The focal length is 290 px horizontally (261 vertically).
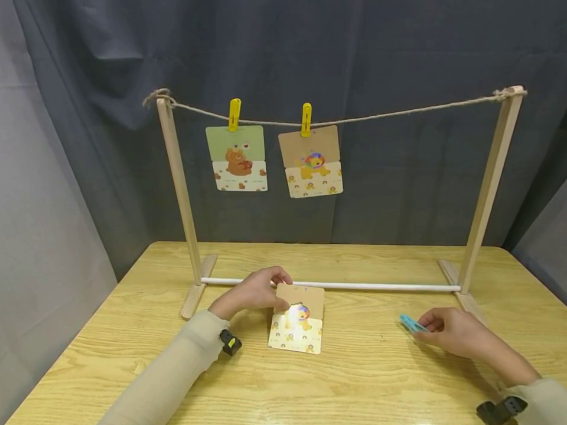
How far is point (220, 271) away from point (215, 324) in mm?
297

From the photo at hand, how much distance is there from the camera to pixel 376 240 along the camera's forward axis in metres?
0.806

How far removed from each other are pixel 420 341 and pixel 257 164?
46.3cm

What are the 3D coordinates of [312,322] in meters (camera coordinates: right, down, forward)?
(0.056, 0.237, 0.564)

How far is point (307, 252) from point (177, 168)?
432 mm

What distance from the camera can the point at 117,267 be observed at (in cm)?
73.4

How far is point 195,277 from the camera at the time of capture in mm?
663

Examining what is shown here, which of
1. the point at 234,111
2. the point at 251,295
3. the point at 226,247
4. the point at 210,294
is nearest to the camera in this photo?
the point at 234,111

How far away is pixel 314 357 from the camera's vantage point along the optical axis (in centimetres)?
51.8

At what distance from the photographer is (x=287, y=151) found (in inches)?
19.48

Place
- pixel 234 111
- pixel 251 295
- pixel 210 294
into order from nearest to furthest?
1. pixel 234 111
2. pixel 251 295
3. pixel 210 294

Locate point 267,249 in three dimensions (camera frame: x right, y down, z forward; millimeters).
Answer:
(-47, 116, 828)

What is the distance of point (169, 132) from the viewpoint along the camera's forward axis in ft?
1.601

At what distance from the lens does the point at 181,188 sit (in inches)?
21.47

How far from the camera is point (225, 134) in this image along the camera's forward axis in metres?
0.485

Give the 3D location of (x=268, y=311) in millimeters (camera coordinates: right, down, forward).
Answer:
(-30, 227, 594)

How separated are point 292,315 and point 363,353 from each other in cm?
14.3

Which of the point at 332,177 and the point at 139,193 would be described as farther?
the point at 139,193

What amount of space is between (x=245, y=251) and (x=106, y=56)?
22.89 inches

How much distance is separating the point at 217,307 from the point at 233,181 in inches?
9.79

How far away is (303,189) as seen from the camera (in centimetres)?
52.8

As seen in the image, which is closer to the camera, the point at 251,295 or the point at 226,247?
the point at 251,295

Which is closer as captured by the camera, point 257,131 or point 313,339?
point 257,131
